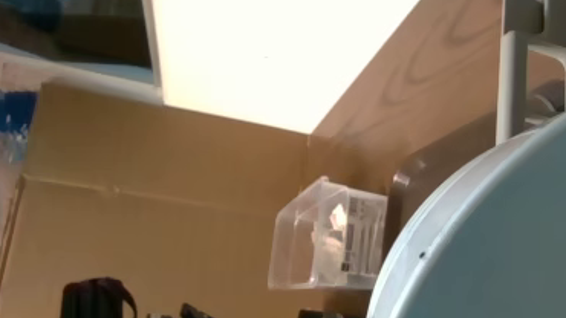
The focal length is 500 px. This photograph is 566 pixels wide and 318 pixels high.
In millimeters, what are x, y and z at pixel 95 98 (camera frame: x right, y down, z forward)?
(-411, -131, 1192)

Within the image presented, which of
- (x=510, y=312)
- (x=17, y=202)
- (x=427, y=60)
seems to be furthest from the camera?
(x=17, y=202)

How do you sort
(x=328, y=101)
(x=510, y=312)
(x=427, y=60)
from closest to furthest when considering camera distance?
(x=510, y=312), (x=427, y=60), (x=328, y=101)

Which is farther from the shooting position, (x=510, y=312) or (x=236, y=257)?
(x=236, y=257)

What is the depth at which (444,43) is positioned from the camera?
1.779 ft

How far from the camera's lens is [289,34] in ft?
2.648

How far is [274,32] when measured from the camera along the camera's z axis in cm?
81.3

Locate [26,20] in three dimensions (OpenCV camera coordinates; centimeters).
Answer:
(-53.1, -28.8, 115.5)

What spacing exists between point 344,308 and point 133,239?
591mm

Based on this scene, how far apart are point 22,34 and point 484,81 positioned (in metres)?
1.059

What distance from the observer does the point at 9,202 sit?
3.641ft

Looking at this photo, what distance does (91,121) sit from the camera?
3.864 ft

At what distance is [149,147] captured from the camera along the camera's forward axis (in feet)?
3.884

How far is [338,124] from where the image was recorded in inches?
38.28

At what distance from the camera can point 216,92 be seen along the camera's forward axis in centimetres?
110.4

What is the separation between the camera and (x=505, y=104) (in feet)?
0.746

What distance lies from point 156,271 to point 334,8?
2.313 feet

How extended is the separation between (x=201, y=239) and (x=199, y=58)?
414 millimetres

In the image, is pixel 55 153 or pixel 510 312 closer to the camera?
pixel 510 312

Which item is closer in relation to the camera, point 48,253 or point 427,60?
point 427,60

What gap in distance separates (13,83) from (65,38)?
14.6 cm

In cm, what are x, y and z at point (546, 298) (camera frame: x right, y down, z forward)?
(6.7, 3.5, 11.5)

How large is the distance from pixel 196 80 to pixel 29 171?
0.410 m
